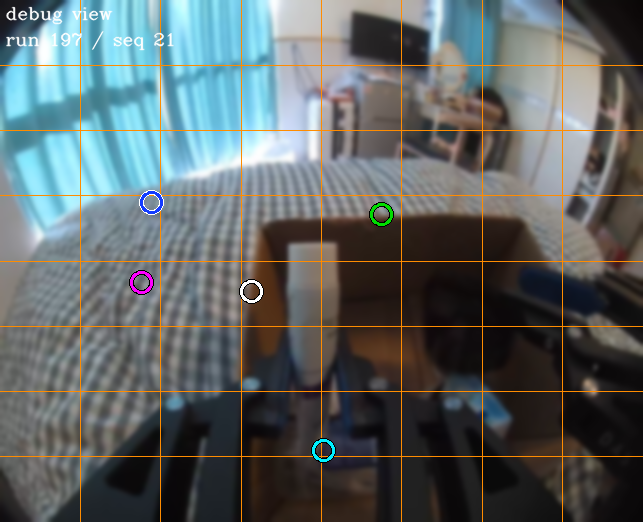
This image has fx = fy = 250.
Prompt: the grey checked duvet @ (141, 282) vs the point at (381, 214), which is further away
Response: the point at (381, 214)

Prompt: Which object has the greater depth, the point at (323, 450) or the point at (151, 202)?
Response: the point at (151, 202)

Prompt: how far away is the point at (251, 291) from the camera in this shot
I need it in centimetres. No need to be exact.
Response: 13 cm

